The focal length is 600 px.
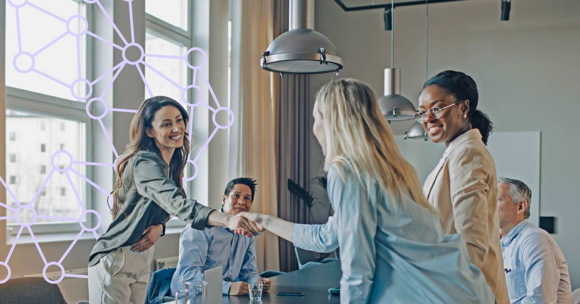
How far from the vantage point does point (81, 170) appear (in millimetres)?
4262

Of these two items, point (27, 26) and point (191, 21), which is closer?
point (27, 26)

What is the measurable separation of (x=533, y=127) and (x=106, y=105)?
482 centimetres

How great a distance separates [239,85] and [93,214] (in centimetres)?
206

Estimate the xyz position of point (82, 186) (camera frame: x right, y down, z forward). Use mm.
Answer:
(-1476, 249, 4262)

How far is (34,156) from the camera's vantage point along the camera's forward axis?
3.97 m

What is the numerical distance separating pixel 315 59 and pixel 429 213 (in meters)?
1.20

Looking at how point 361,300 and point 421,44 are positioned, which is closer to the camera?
point 361,300

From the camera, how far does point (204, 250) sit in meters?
3.69

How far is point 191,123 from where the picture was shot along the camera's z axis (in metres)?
5.25

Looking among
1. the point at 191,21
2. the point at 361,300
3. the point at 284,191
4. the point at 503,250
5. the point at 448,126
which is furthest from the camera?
the point at 284,191

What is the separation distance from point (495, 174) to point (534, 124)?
5.24 meters

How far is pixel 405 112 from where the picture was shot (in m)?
4.34

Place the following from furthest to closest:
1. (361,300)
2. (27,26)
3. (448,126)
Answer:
1. (27,26)
2. (448,126)
3. (361,300)

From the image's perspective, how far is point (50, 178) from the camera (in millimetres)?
4082

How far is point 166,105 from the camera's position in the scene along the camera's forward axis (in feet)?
8.01

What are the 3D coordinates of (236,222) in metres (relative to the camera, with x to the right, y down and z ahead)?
(-0.20, 0.27, 2.28)

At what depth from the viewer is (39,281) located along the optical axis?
2670 mm

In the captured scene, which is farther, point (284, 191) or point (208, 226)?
point (284, 191)

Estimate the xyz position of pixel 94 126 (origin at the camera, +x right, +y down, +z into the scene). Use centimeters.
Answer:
(-142, -18, 436)

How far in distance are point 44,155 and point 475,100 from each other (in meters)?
2.97

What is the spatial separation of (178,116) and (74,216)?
7.06ft

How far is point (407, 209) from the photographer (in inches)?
65.6
